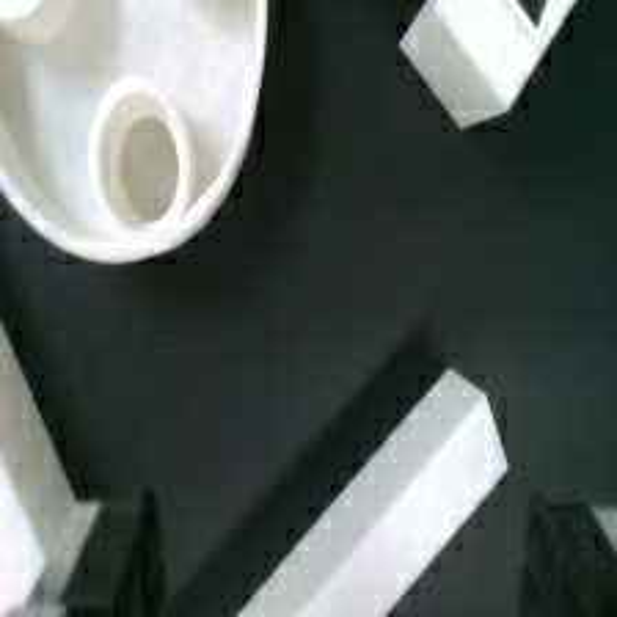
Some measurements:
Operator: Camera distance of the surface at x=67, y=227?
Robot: ~15.1 cm
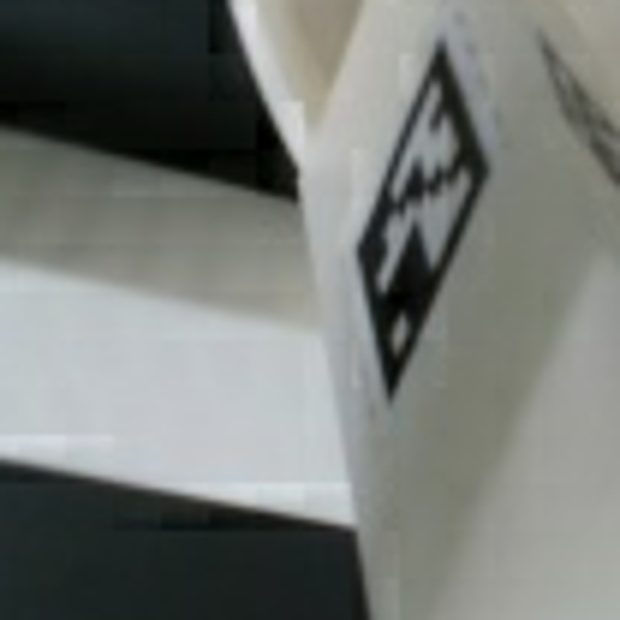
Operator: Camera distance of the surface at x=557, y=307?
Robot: ~8.4 cm
